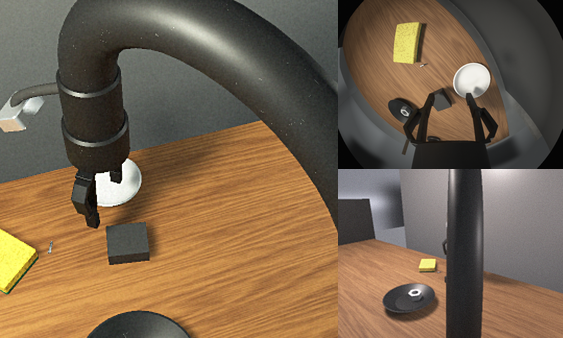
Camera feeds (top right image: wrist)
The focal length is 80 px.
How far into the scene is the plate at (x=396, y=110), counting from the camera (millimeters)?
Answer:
It's roughly 283 mm from the lens.
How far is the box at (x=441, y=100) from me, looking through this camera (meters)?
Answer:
Somewhere near 0.218 m.
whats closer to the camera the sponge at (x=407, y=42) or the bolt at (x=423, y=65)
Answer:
The nearer one is the sponge.
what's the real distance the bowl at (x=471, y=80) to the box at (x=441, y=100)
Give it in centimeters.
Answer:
approx 10.8 cm
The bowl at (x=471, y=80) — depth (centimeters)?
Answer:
That's 21.5 cm.
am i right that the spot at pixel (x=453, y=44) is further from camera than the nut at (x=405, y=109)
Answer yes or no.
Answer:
no
